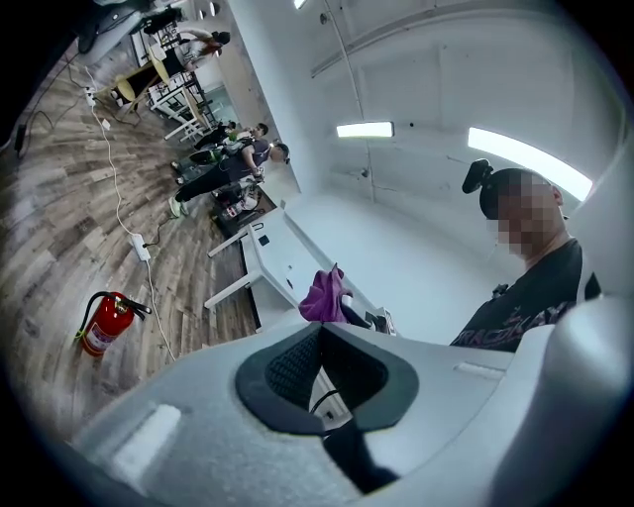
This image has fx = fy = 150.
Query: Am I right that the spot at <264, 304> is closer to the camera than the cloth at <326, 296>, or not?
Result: nope
